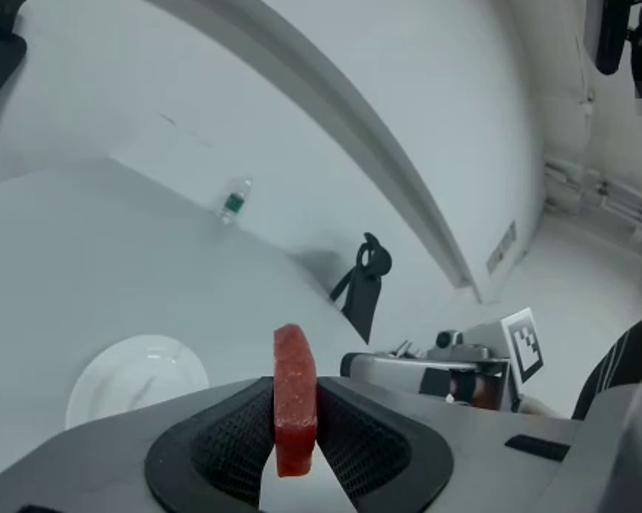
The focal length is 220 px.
Prompt: Depth to the point at 184,169, please. Measure in centimetres. Round it. Reply in plain English.
Response: Looks like 73 cm.

Prompt: The point at 284,394 and the point at 270,171: distance? Measure in centimetres. Round it. Reply in plain English.
Response: I get 92 cm.

Prompt: What's the range from the camera to the point at 284,394? Measure in centimetres. Round it. Reply in plain English.
Response: It's about 9 cm away.

Prompt: How far is the point at 270,171 from where the picture was taken? Measure in centimetres. Round it. Reply in plain English.
Response: The depth is 88 cm.

Prompt: Please give distance of the point at 286,285 from the point at 184,169. Measure in centimetres. Round it. Reply in plain English.
Response: Best guess: 59 cm.

Prompt: Depth to the point at 340,250, please. Measure in centimetres. Round it. Reply in plain English.
Response: Around 124 cm.

